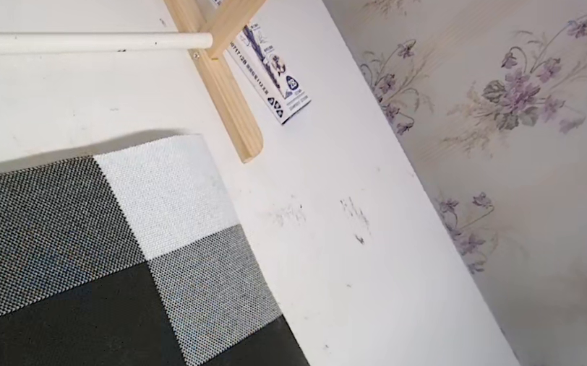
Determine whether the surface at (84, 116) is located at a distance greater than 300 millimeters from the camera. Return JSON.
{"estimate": true}
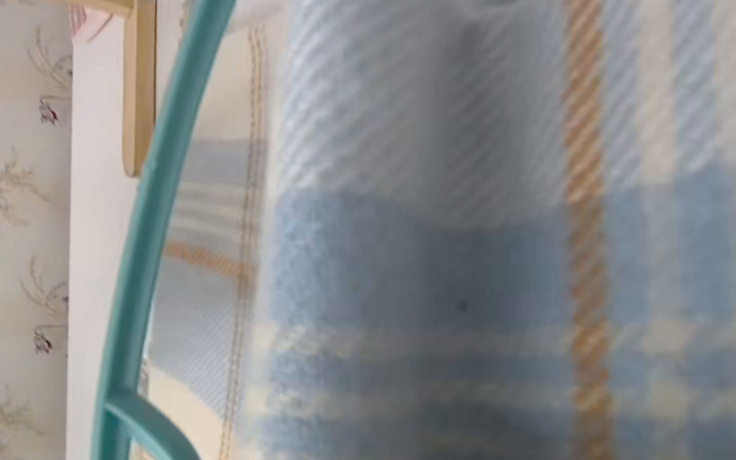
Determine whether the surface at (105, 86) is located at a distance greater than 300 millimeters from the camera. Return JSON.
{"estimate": true}
